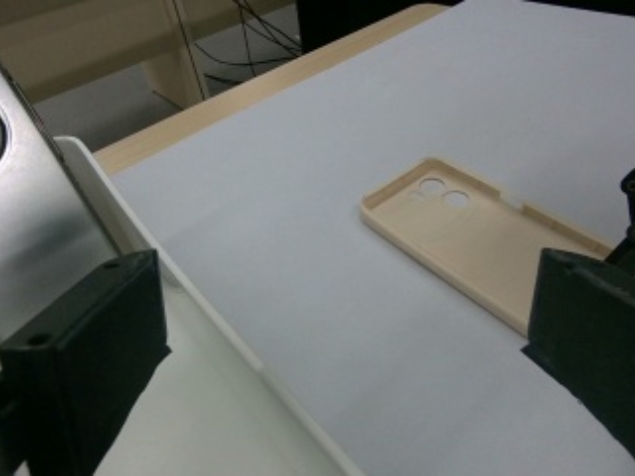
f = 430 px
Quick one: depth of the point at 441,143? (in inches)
13.9 in.

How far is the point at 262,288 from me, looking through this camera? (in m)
0.264 m.

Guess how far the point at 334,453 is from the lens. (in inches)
4.0 in.

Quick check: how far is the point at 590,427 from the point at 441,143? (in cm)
23.2 cm.

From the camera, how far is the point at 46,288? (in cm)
23.2 cm.

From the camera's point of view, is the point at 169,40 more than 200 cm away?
Nope.

